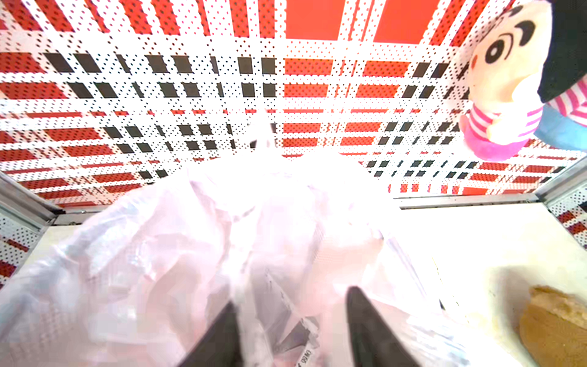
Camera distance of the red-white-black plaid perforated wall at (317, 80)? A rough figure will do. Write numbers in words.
Thirty centimetres

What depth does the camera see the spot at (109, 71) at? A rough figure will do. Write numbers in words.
Twenty-six centimetres

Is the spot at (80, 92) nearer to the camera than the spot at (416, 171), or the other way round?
The spot at (80, 92)

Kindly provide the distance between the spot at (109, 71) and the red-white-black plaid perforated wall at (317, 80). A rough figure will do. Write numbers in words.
Twenty-seven centimetres

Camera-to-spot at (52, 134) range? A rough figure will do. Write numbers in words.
Thirty-one centimetres

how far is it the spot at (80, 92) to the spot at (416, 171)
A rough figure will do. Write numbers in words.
Sixty-two centimetres

